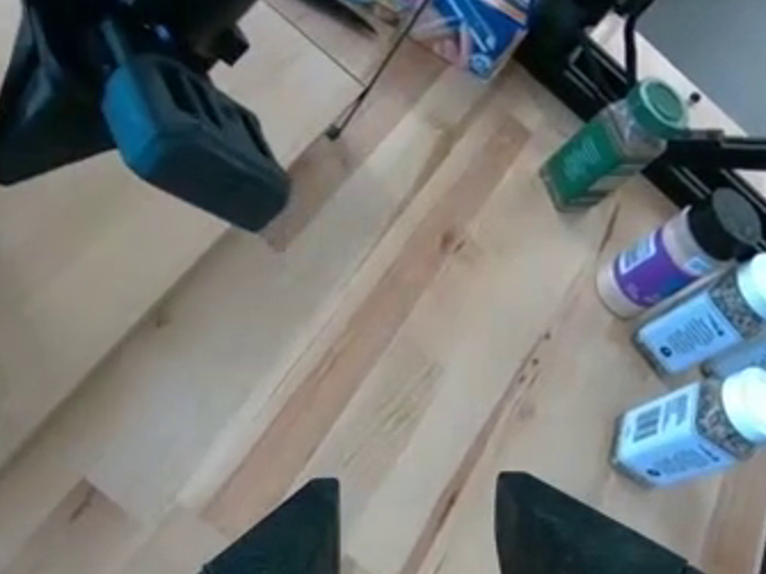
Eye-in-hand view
Query: Jaw opening for the green-lidded jar at pixel (623, 138)? Answer in cm. Tell me briefly.
Result: I'd put it at 5.0 centimeters.
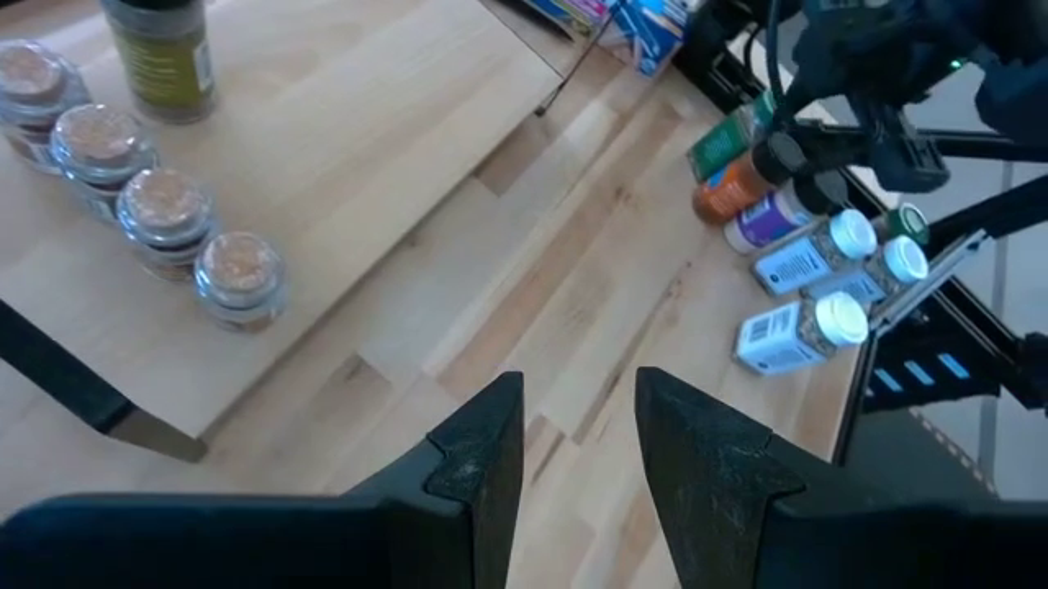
Query: Jaw opening for the orange jar at pixel (765, 166)? Answer in cm. Tell me briefly.
Result: I'd put it at 4.5 centimeters.
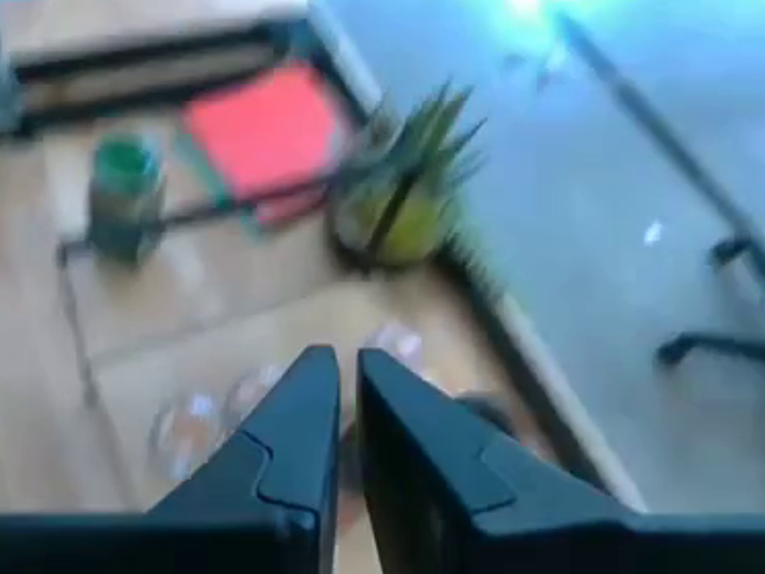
Query: Jaw opening for the green jar at pixel (124, 198)? Answer in cm. Tell me briefly.
Result: I'd put it at 4.9 centimeters.
